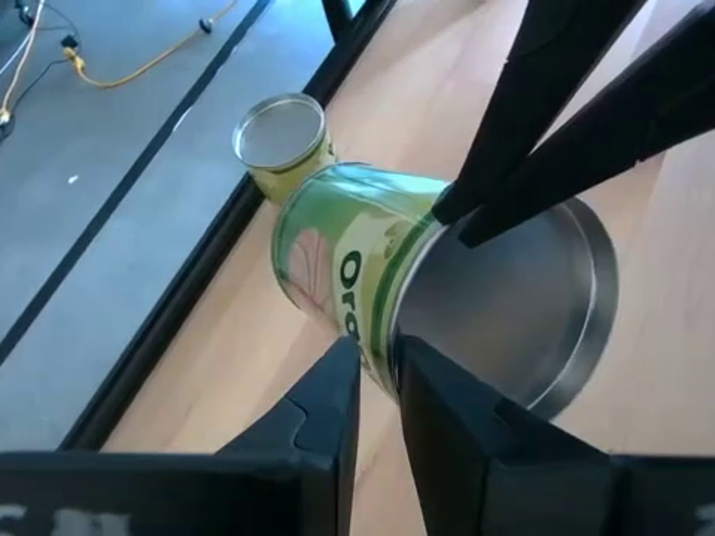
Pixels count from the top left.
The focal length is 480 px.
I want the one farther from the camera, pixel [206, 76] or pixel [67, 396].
Pixel [206, 76].
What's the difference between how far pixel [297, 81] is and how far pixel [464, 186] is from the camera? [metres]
1.69 m.
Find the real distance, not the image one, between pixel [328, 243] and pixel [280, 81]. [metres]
1.83 m.
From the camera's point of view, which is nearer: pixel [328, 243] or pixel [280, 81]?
Pixel [328, 243].
